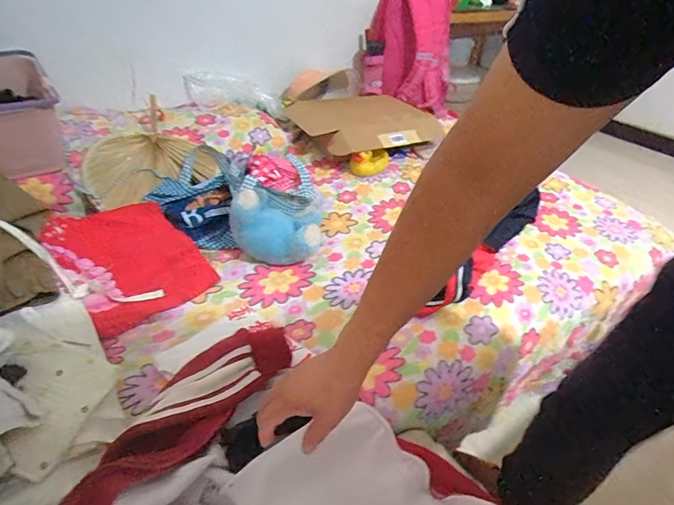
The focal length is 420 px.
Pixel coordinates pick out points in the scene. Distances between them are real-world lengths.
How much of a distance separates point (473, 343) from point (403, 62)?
106.1 cm

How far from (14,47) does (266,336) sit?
90.0cm

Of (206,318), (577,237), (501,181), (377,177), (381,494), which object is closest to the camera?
(501,181)

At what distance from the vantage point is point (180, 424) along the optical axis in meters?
0.514

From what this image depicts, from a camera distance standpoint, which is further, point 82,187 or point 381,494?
point 82,187

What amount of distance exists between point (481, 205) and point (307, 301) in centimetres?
52.8

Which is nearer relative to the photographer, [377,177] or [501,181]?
[501,181]

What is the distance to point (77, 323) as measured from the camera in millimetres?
643

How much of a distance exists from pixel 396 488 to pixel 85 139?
1003 millimetres

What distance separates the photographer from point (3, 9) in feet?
2.542

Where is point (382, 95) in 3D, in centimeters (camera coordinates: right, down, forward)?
(16.5, -56.8, 150.5)

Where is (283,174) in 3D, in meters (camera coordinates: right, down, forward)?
(-0.124, -0.181, 0.963)

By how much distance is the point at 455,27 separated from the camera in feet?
5.741

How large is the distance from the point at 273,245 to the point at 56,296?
14.84 inches

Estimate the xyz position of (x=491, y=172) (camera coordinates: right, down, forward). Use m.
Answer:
(0.113, -0.059, 0.305)

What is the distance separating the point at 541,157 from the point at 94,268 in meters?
0.792

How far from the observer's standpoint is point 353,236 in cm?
97.2

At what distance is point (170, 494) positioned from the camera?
0.450 meters

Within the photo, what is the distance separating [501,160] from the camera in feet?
0.979

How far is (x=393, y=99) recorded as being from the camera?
1493 mm

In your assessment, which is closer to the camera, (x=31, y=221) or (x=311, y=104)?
(x=31, y=221)

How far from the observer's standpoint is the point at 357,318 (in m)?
0.395

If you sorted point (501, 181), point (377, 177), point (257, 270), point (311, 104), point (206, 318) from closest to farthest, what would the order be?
point (501, 181), point (206, 318), point (257, 270), point (377, 177), point (311, 104)
